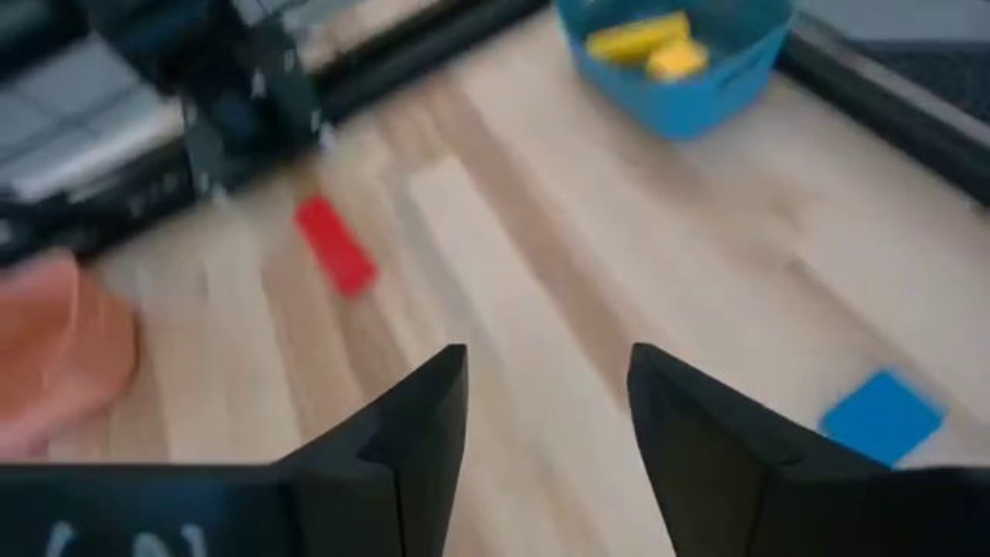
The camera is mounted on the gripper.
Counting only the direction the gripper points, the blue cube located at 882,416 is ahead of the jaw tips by 0.09 m.
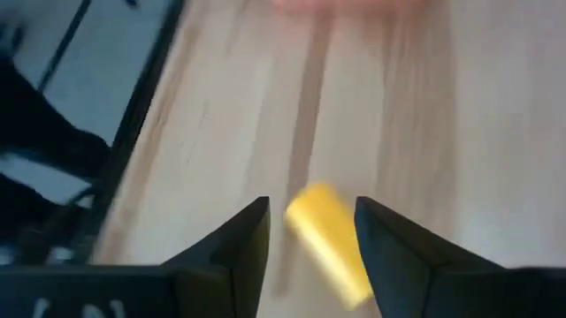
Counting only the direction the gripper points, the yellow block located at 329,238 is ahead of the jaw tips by 0.03 m.
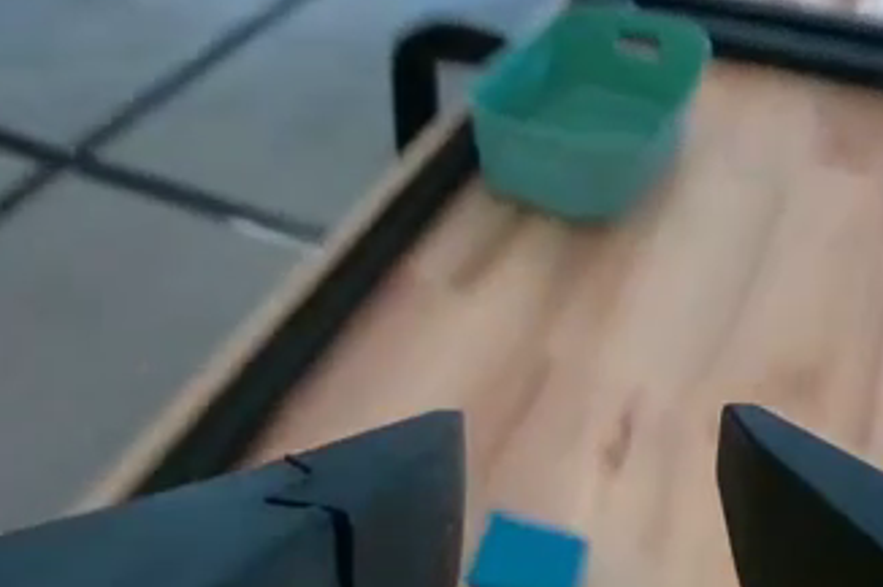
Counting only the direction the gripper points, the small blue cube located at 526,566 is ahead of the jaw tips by 0.17 m.
